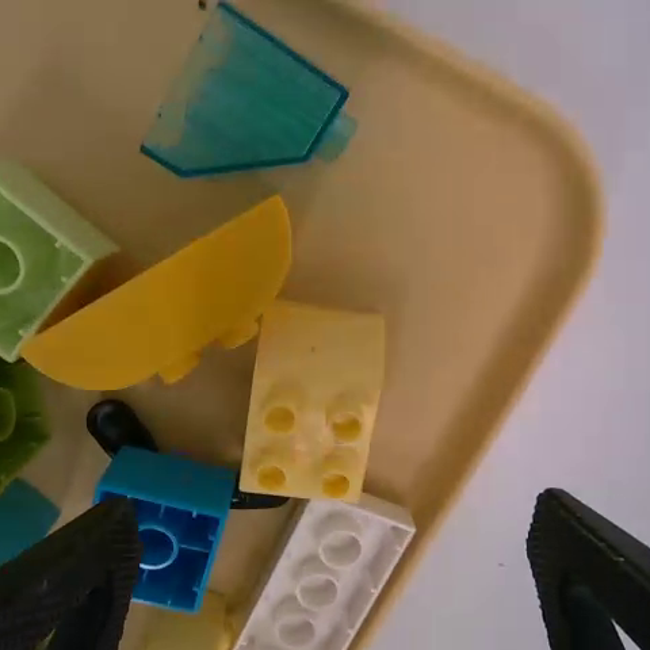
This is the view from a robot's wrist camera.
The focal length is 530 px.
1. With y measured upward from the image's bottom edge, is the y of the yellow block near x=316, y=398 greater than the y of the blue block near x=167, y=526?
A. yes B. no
A
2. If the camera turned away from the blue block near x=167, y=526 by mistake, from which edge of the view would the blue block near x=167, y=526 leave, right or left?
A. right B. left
B
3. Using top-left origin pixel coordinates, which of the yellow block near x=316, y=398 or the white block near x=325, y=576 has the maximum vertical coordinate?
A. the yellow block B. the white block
B
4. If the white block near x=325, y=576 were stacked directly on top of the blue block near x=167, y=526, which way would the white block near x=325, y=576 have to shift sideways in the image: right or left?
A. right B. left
B
